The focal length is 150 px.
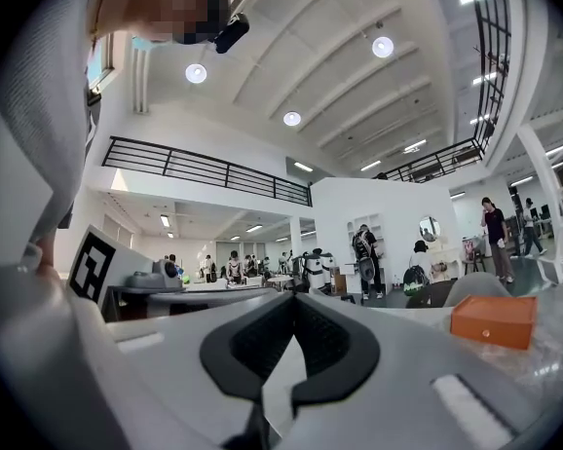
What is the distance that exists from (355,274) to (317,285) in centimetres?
89.7

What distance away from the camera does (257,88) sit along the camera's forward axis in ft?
11.96

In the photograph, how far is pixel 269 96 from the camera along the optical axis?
3.98m

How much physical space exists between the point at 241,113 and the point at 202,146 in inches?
80.81

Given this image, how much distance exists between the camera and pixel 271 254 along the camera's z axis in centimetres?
794.2

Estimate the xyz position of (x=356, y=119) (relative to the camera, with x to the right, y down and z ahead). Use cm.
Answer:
(279.9, -406.1, 444.1)

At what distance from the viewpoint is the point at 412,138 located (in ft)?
15.52

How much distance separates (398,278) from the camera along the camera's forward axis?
259.7 cm

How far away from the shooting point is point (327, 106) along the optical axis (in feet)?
14.09

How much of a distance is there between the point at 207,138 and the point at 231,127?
962 mm

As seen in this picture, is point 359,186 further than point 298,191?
No

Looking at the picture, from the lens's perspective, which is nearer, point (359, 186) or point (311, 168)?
point (359, 186)

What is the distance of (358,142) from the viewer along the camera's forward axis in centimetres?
570.8

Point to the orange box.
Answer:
[493,319]

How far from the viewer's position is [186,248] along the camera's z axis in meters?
6.26

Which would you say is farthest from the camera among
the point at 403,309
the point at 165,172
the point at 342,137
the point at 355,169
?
the point at 355,169

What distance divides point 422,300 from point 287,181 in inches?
178.29

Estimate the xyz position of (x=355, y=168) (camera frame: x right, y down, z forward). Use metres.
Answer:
(4.208, -3.259, 7.561)
